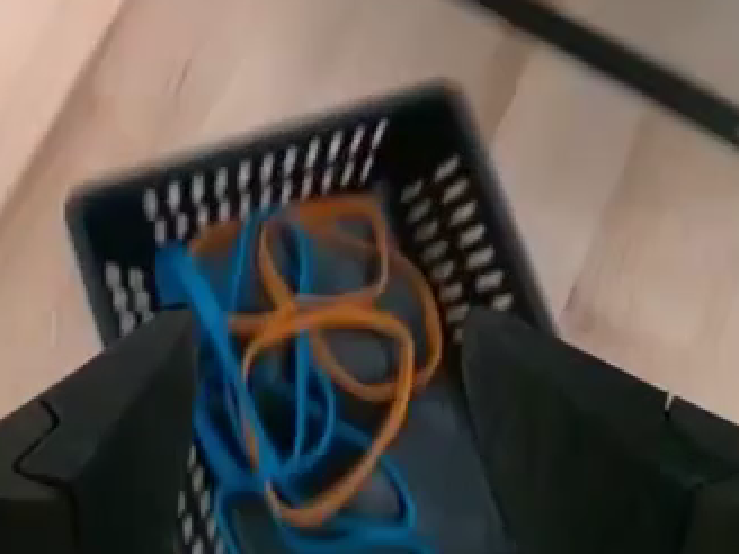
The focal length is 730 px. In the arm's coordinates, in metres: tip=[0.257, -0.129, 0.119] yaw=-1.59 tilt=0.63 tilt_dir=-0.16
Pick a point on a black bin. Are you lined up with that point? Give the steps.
Black bin: pixel (298, 212)
Going straight down, the gripper lands at: (265, 385)
Offset right in the image: about 0.010 m
Offset up in the image: about 0.054 m
Image right, in the arm's axes = (cos(yaw), sin(yaw)) = (cos(-1.59), sin(-1.59)) = (-0.019, -1.000)
Image up, in the arm's axes = (-sin(yaw), cos(yaw)) = (1.000, -0.019)
Move = offset right * image right + offset up * image up = 0.010 * (-0.019, -1.000) + 0.054 * (1.000, -0.019) = (0.054, -0.011) m
Goal = tip + move = (0.257, -0.129) + (0.054, -0.011) = (0.311, -0.140) m
Distance to move = sqrt(0.054^2 + (-0.011)^2) = 0.055 m
Lined up (within 0.02 m)? 0.055 >= 0.02, so no
